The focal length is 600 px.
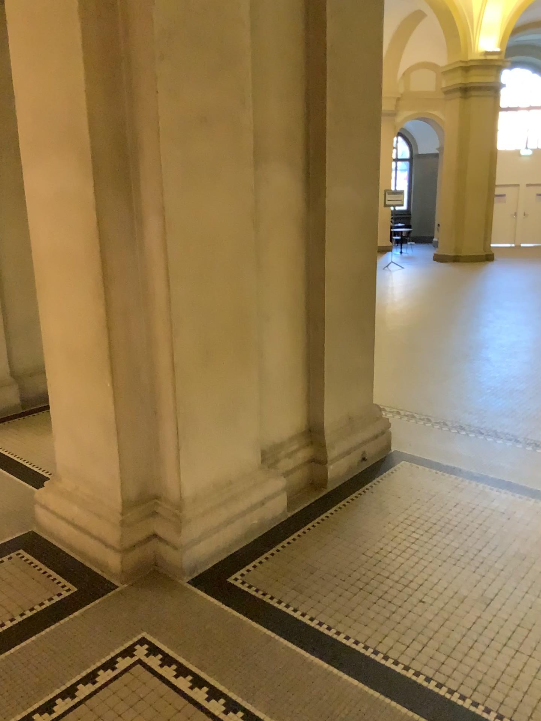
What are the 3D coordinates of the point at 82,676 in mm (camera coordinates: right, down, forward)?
(-641, 1106, 2041)

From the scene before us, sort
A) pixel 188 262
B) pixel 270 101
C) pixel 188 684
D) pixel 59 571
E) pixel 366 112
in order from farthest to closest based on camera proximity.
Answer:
pixel 366 112 > pixel 270 101 > pixel 59 571 > pixel 188 262 > pixel 188 684

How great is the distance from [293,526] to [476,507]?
974 mm

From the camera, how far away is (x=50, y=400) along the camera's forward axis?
9.19 feet

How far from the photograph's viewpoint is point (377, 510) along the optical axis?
3119 millimetres

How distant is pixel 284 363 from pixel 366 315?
705 mm

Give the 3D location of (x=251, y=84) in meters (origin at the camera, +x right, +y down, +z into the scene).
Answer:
(-0.08, -1.19, 2.64)

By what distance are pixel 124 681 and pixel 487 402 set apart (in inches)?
138

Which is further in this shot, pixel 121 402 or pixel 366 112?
pixel 366 112

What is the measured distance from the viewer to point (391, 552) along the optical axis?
2.74 meters

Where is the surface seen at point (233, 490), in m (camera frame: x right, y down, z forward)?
(-0.17, 0.65, 2.84)

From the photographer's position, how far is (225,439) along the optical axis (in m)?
2.81

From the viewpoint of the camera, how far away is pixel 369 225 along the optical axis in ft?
11.4

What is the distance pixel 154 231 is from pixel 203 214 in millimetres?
220

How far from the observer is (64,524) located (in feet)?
9.33

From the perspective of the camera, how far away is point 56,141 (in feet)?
7.81

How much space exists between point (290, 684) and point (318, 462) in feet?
4.89

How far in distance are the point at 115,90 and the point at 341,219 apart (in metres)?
1.43

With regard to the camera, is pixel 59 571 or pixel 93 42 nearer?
pixel 93 42

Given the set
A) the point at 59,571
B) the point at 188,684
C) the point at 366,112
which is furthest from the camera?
the point at 366,112

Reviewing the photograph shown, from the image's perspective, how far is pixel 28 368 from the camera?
4883mm

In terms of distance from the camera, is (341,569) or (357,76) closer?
(341,569)

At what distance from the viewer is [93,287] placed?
2430mm
